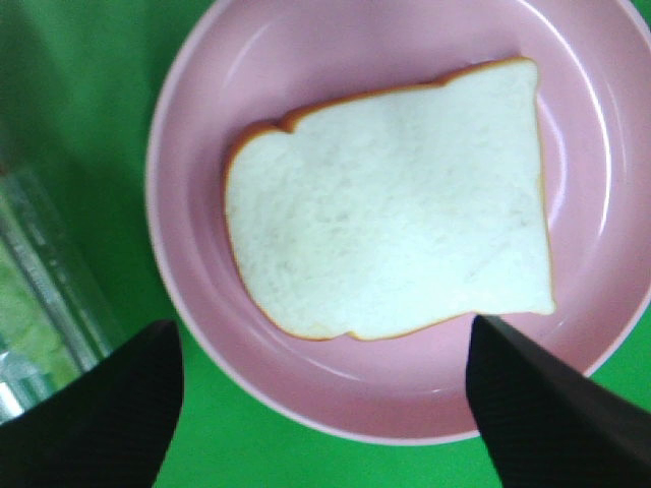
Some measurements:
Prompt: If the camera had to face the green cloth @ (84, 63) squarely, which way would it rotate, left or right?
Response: left

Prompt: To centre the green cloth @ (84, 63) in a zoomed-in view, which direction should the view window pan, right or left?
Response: left

